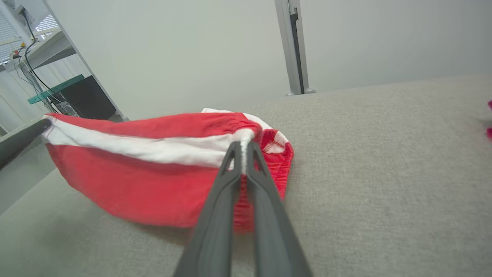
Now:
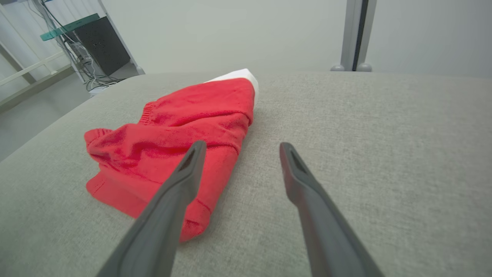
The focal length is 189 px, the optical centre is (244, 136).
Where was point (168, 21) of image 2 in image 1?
[148, 76]
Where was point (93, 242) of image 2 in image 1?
[101, 235]
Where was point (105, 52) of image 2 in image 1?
[90, 108]
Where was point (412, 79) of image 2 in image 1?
[322, 94]
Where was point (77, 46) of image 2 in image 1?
[64, 105]
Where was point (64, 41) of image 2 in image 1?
[51, 102]
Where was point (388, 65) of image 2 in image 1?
[327, 86]
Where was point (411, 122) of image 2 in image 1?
[311, 122]
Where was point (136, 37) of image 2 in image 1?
[120, 92]
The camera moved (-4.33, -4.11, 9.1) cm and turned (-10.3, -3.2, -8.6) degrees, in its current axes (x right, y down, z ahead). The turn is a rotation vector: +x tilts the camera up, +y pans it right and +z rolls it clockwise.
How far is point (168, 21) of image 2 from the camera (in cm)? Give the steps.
In image 1: (148, 76)
Lens distortion: small
Corrected for the turn = (148, 76) rotated by (10.3, 3.2, 8.6) degrees = (167, 24)
Disparity in y = 24 - 21 = 3 px, too small to triangulate
Depth ≈ 71.1 cm
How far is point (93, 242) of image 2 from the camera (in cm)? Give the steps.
In image 1: (101, 235)
Lens distortion: small
Corrected for the turn = (101, 235) rotated by (10.3, 3.2, 8.6) degrees = (116, 173)
Disparity in y = 173 - 242 = -69 px
Pixels from centre = 173 - 136 = 37 px
Depth = (focal length · move down - pixels from centre · move ahead) / disparity = (189 · (-4.11) - 37 · 9.1) / (-69) = (-776.79 - 336.7) / (-69) = -1113.49 / (-69) = 16.1 cm
